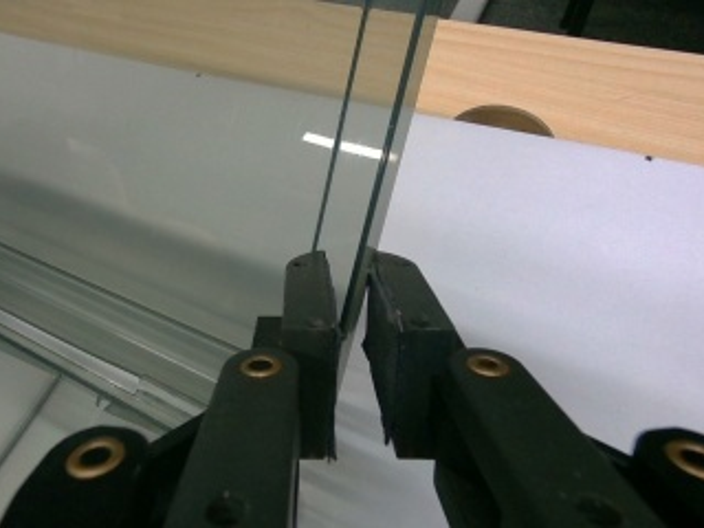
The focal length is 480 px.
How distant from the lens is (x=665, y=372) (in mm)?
151

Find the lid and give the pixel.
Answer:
(117, 188)

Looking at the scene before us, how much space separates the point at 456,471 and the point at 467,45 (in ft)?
0.828

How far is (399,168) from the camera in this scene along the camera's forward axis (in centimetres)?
19.4

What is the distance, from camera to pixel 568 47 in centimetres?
26.1

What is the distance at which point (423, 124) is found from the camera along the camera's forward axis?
20.5 centimetres

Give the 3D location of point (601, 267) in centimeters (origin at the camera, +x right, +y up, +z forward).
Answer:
(8.3, -0.1, 16.8)

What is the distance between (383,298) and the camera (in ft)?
0.288

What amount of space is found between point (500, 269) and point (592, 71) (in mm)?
145

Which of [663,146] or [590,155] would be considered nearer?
[590,155]

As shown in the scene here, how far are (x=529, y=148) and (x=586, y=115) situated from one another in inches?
2.55

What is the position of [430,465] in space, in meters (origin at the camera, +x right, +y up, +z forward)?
(0.022, -0.058, 0.141)

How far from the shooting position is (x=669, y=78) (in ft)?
0.805

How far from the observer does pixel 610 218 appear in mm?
177

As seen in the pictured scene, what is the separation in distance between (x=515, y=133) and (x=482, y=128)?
1.3 cm

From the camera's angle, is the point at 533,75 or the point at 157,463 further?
the point at 533,75

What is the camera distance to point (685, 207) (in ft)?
0.580

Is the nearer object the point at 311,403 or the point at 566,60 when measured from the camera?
the point at 311,403
